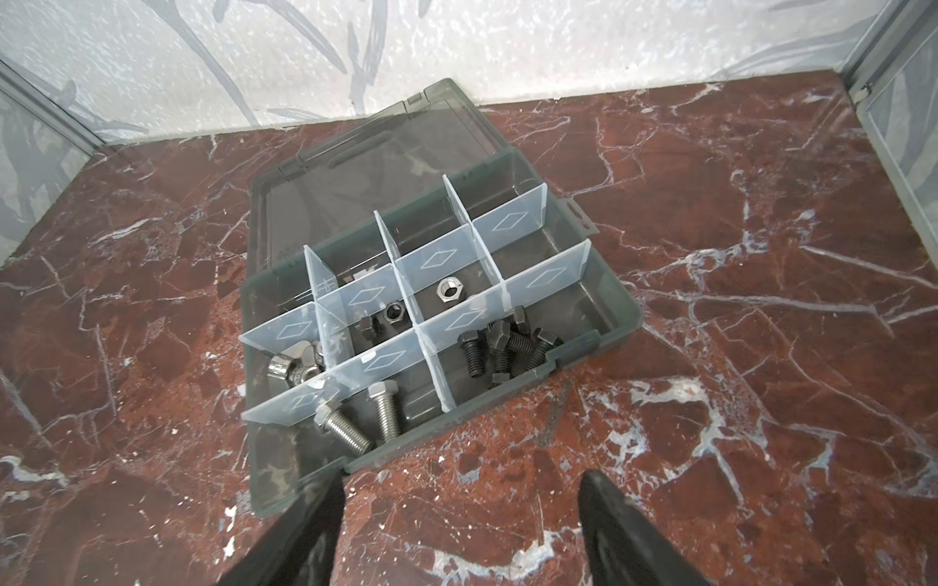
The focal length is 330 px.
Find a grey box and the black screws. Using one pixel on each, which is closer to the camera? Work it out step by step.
Grey box: pixel (568, 294), depth ≈ 29.3 cm
Black screws: pixel (502, 345), depth ≈ 25.9 cm
Compare the depths: 25.9 < 29.3
Answer: black screws
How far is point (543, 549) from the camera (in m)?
0.221
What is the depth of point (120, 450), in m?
0.325
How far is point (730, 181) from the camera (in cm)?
31.0
